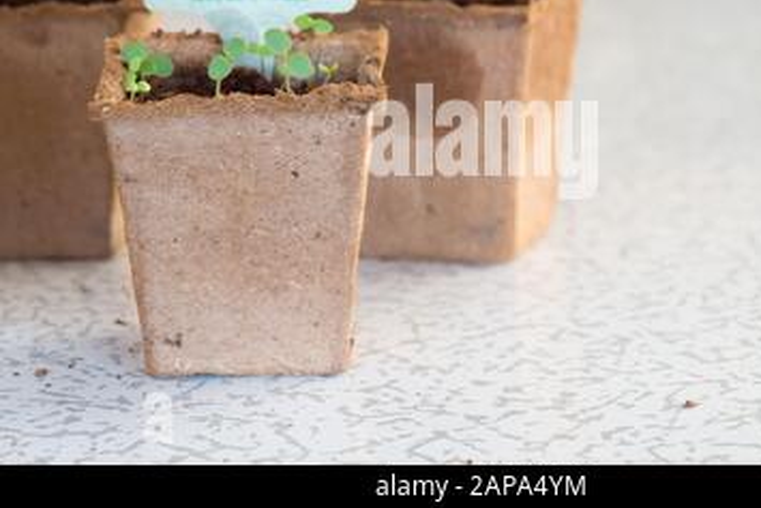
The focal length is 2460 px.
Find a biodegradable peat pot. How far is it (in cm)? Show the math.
Position in the image: (243, 206)
Endpoints: (217, 39), (239, 374)
Span in pixels = sqrt((239 - 217)^2 + (374 - 39)^2) = 336 px
Physical span ≈ 8.8 cm
Depth = focal length * physical span / span in pixels = 2460 * 8.8 / 336 = 64.4 cm
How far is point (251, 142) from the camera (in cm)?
63.7
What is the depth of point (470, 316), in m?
0.71
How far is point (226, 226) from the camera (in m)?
0.64
